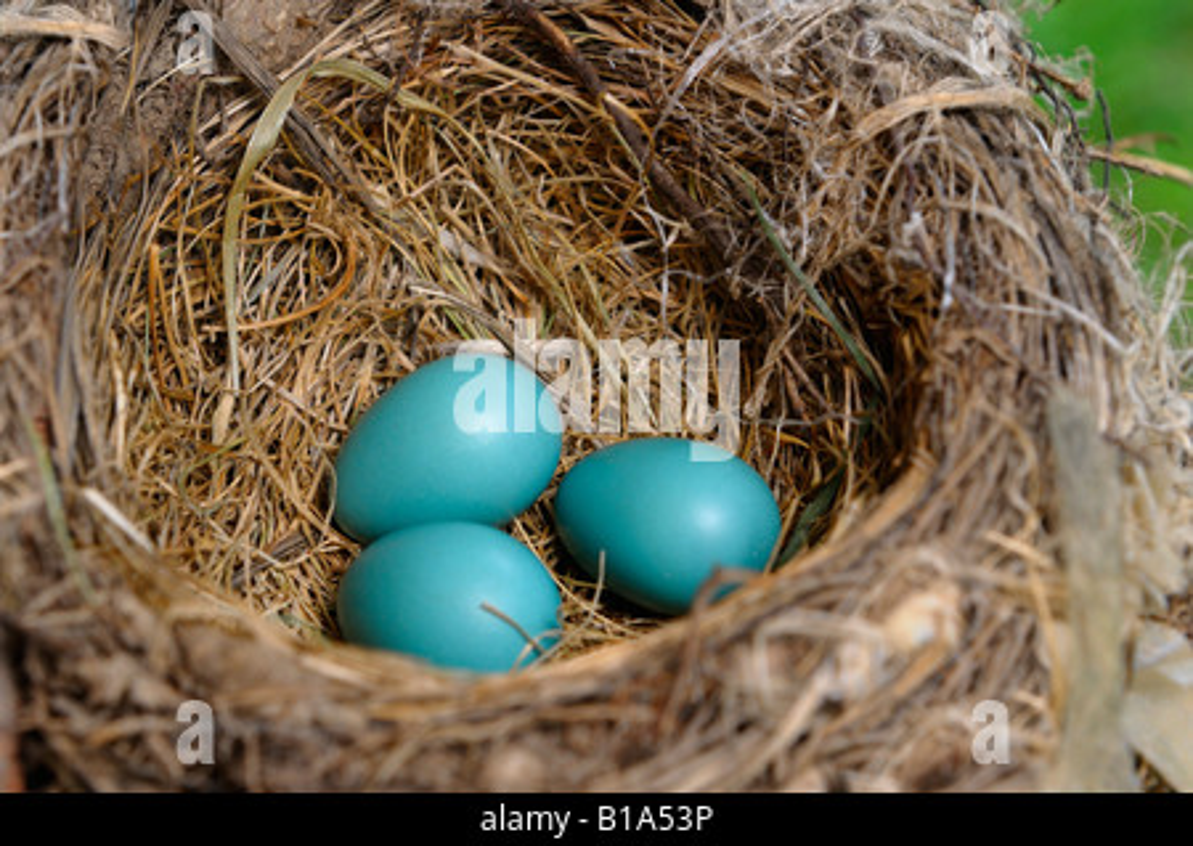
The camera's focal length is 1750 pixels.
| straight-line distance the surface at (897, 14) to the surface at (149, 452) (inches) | 4 |
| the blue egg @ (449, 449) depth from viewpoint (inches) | 8 |
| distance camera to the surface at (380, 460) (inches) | 8 |
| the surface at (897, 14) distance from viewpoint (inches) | 8 |
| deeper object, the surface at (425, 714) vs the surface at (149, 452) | surface at (149, 452) |
